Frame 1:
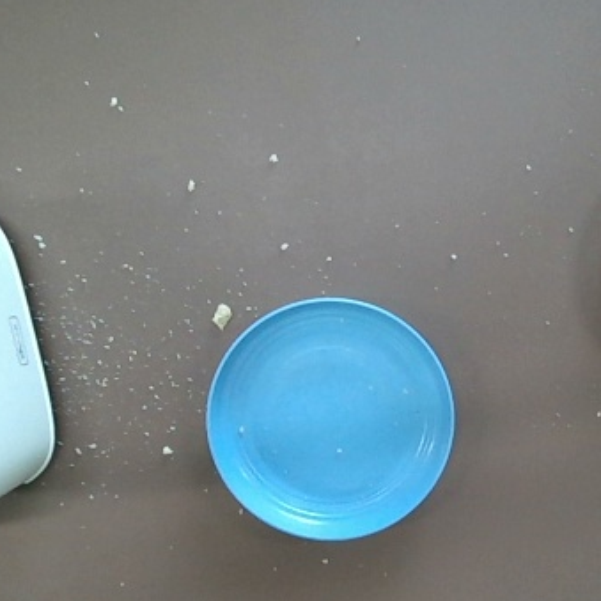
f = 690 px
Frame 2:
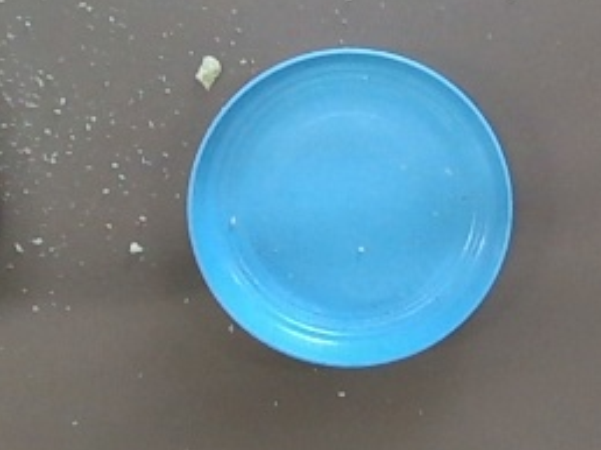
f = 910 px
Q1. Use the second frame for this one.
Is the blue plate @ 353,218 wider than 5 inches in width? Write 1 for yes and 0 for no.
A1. 1

